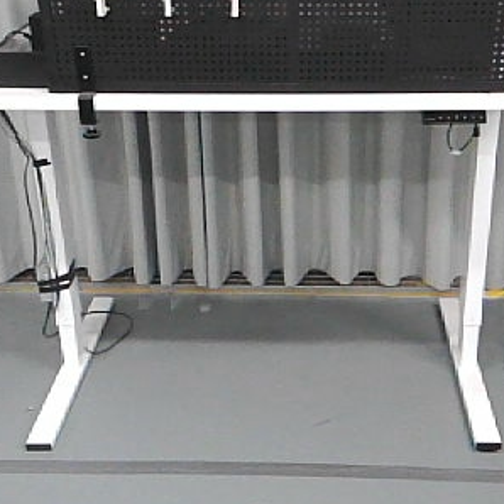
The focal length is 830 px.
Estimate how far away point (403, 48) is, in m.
1.629
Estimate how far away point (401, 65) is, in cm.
163.6
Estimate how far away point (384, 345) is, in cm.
242.4
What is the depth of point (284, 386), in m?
2.199
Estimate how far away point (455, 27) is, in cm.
156.8
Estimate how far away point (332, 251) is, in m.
2.565
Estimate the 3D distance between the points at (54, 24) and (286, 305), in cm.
118.8
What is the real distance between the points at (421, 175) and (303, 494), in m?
1.051
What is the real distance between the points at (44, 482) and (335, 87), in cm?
109.2
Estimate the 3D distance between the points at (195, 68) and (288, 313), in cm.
103.6
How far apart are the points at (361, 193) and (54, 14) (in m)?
1.175
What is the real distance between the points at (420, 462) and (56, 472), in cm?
84.3
